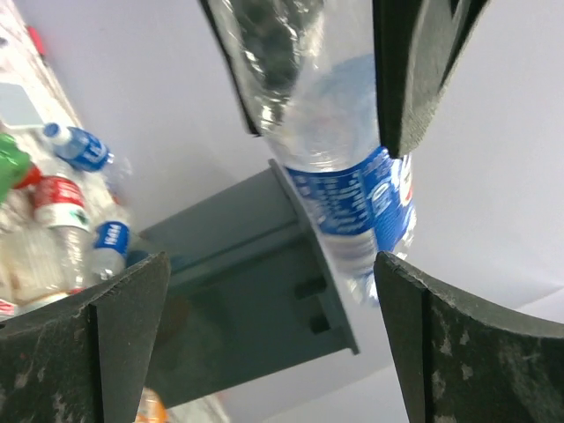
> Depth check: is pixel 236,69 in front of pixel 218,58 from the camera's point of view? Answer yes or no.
yes
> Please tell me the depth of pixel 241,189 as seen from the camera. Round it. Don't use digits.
sixty-two centimetres
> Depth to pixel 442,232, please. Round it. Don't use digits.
seventy-seven centimetres
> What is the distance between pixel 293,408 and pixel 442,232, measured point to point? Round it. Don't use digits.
fifty-six centimetres
